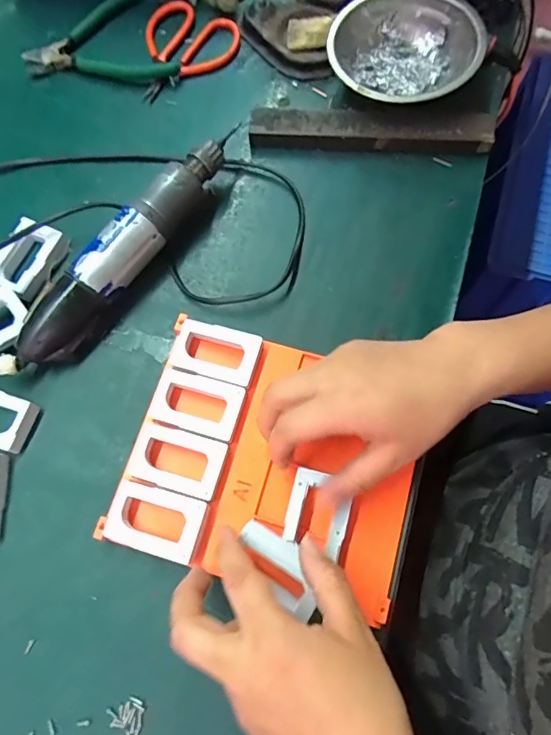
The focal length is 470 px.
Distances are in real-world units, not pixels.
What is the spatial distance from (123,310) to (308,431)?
7.69 inches

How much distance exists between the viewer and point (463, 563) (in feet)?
1.029

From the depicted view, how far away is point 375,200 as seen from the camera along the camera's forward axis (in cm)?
39.6

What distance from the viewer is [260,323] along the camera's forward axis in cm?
36.6

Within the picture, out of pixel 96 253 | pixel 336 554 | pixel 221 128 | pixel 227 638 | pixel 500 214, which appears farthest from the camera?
pixel 500 214

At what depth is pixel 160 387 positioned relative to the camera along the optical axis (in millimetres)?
333

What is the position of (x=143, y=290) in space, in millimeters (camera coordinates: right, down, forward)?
(-106, -62, 380)

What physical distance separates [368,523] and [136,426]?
175 millimetres

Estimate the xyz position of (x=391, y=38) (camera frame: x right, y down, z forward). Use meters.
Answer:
(0.108, -0.304, 0.444)

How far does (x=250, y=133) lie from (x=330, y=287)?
156 millimetres

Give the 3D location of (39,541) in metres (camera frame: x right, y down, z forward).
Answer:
(-0.161, 0.119, 0.319)

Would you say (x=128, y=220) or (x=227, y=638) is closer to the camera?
(x=227, y=638)

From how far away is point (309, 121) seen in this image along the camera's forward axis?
41.0cm

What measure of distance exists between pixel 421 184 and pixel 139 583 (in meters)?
0.381

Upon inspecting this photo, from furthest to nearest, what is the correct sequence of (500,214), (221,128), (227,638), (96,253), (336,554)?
1. (500,214)
2. (221,128)
3. (96,253)
4. (336,554)
5. (227,638)

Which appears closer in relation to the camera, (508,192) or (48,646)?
(48,646)

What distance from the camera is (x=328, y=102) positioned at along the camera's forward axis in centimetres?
43.4

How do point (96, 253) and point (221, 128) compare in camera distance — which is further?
point (221, 128)

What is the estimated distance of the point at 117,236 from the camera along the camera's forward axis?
0.346m

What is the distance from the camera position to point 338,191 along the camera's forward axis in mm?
401

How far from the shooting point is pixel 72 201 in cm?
40.8

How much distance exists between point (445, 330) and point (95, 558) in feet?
0.905

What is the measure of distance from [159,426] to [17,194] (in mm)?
248
